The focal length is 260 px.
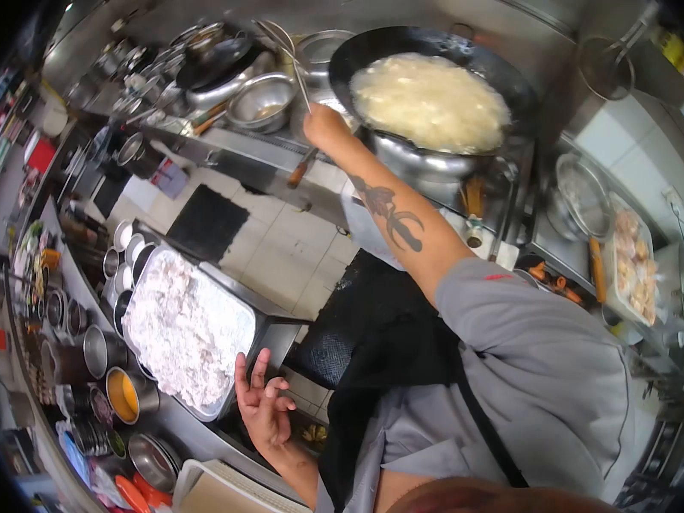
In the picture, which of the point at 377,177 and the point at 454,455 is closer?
the point at 454,455

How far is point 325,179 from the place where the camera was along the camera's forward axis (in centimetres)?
83.9

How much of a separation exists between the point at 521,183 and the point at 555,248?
0.909 feet

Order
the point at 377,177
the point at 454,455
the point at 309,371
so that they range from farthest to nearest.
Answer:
the point at 309,371 > the point at 377,177 > the point at 454,455

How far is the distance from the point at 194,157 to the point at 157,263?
49.58 inches

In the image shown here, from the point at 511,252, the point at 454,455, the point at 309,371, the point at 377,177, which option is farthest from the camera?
the point at 309,371

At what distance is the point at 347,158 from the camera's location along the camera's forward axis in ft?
1.207

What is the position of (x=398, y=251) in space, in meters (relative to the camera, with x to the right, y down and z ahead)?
(0.080, -0.007, 0.367)

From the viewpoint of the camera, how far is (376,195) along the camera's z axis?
0.362m

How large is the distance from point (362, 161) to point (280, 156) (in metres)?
0.641

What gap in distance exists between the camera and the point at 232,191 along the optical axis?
5.524 feet

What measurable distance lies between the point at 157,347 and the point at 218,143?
2.641 ft

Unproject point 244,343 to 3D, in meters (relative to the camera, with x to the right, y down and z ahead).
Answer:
(-0.241, 0.212, 0.588)

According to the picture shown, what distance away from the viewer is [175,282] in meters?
0.632

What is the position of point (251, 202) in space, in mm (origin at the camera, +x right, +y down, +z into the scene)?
(-619, -370, 1693)

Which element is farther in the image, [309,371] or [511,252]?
[309,371]

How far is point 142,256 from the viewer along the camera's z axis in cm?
66.7

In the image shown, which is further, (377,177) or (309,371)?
(309,371)

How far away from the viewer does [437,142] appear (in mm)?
643

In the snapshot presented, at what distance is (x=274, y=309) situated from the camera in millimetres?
1525

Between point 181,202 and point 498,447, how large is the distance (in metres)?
2.293

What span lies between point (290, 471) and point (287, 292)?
1.284 meters

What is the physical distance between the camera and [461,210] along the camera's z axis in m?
0.809
